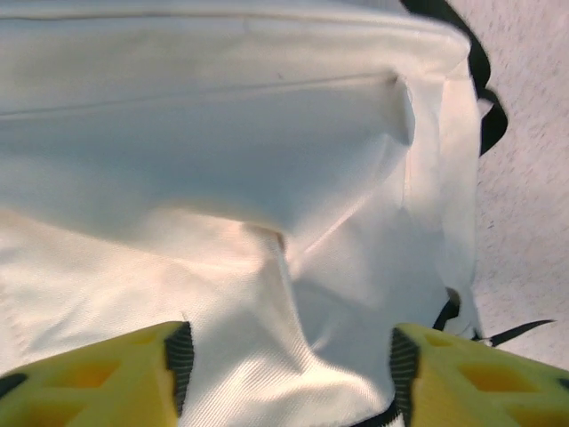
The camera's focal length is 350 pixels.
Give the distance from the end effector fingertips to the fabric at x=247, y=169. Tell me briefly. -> approx 93 millimetres
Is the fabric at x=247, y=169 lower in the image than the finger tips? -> no
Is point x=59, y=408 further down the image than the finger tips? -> yes
